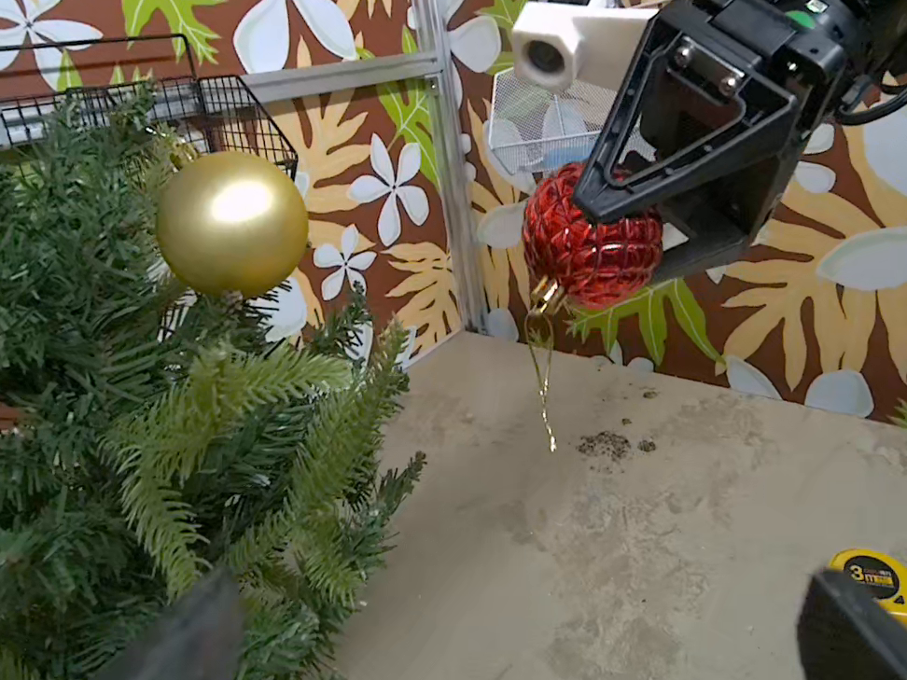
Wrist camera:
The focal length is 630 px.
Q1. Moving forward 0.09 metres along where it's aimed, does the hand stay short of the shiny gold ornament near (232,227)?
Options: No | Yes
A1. Yes

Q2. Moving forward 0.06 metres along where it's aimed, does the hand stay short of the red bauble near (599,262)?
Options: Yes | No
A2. Yes

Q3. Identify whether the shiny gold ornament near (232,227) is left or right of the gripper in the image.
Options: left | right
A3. left

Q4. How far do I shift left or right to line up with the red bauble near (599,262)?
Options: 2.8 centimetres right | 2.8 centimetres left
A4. 2.8 centimetres right

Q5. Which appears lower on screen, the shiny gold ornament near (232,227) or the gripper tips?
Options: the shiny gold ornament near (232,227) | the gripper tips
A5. the gripper tips

